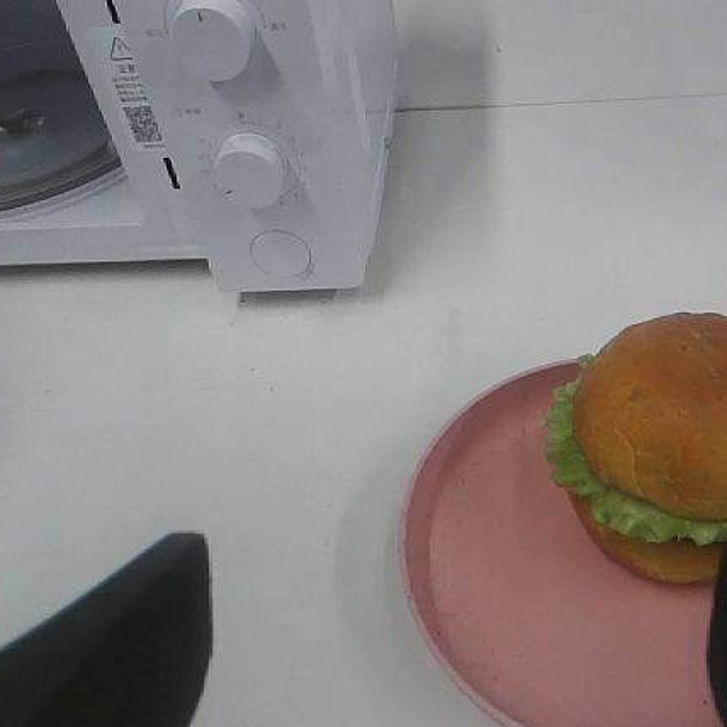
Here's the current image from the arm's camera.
> Which direction and how far sideways to align the fingertips with the round button seen at 213,33?
A: right by 109 millimetres
B: left by 109 millimetres
B: left by 109 millimetres
> Which direction and how far sideways to align the fingertips with the burger?
A: right by 89 millimetres
B: left by 89 millimetres
A: right by 89 millimetres
> Which direction and how far sideways to align the fingertips with the pink plate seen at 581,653?
A: right by 53 millimetres
B: left by 53 millimetres
A: right by 53 millimetres
> Tell me whether the jaws would still fall short of the pink plate once pushed 110 millimetres along their axis.
A: Yes
B: No
A: Yes
> Question for the scene: gripper goes 500 millimetres ahead in its facing direction — is the burger still beyond it?
A: No
B: Yes
A: No
> how much further forward from the jaw tips to the round button seen at 213,33
A: 497 millimetres
B: 321 millimetres
B: 321 millimetres
> vertical offset, wrist-cam image, gripper line to the round button seen at 213,33
A: down by 79 millimetres
B: up by 79 millimetres
B: up by 79 millimetres
